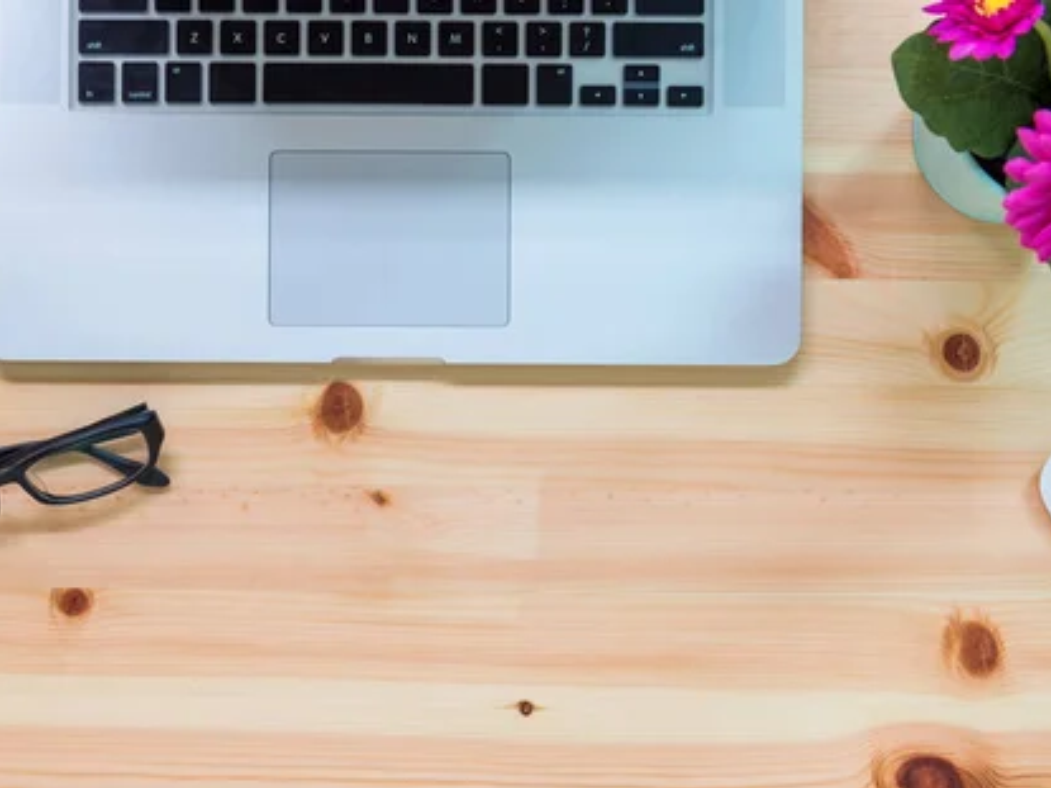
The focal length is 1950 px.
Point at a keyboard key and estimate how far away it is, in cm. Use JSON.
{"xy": [371, 84], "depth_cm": 85.0}
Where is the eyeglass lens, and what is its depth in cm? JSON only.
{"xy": [92, 467], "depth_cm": 88.1}
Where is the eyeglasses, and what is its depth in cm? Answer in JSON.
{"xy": [1, 467], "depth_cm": 87.3}
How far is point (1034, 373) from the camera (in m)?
0.875
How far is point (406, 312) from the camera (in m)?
0.863
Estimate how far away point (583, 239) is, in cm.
85.5
